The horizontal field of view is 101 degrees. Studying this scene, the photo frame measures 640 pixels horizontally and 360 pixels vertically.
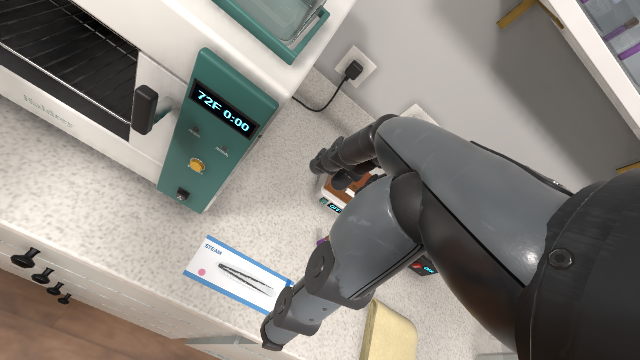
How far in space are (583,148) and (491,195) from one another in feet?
3.036

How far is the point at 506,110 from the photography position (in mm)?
688

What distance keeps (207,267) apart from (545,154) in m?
0.904

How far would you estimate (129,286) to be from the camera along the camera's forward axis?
435 mm

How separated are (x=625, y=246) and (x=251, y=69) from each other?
250 mm

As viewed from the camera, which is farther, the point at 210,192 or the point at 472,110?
the point at 472,110

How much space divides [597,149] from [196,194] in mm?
969

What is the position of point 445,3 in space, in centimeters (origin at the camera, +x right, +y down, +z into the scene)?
(26.8, -37.7, 56.4)

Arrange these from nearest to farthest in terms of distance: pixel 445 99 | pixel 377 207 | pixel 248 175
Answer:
1. pixel 377 207
2. pixel 248 175
3. pixel 445 99

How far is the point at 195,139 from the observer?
1.008ft

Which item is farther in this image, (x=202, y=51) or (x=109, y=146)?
(x=109, y=146)

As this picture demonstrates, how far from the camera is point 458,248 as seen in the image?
0.062 meters

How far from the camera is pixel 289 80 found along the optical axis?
255 mm

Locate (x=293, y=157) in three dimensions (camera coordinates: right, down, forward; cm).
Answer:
(-6.7, -5.7, 67.1)

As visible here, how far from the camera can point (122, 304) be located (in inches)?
25.22

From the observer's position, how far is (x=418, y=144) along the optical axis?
9.3 centimetres

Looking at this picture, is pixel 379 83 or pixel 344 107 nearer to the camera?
pixel 379 83

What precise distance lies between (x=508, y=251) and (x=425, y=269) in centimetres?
73.1

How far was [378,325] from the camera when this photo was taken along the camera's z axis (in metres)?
0.565

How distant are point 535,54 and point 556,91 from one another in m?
0.115

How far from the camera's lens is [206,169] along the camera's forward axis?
34.5 centimetres

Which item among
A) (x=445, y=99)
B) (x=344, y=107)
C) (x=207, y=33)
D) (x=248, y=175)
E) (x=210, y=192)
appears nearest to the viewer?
(x=207, y=33)

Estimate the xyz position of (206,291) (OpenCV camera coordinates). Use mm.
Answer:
(-184, 181, 429)
